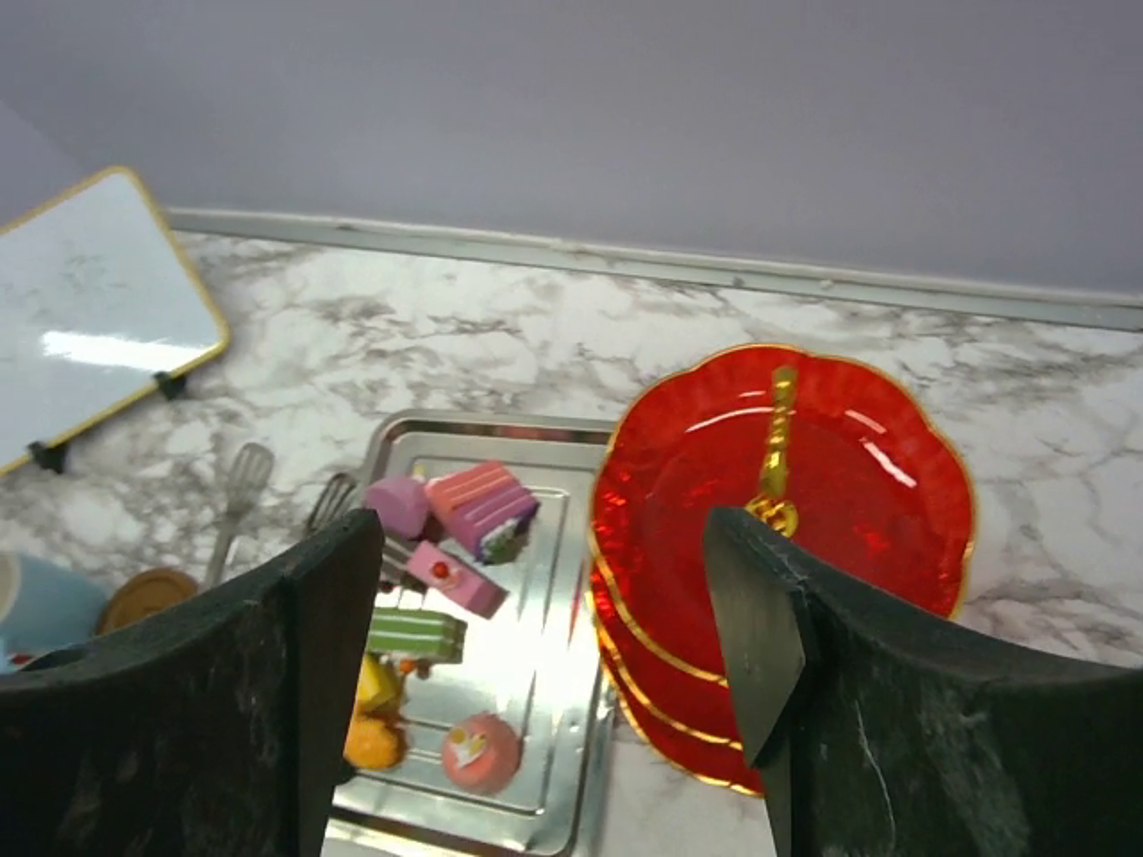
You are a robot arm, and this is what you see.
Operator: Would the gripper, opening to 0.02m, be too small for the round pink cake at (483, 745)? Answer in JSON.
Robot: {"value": true}
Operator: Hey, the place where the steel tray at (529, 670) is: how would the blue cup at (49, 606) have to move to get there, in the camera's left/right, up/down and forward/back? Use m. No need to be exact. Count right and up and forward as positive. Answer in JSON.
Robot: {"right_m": 0.41, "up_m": -0.04, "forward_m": -0.05}
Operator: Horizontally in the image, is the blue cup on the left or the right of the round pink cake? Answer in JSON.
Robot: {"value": "left"}
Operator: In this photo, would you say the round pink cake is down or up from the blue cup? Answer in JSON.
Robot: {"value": "down"}
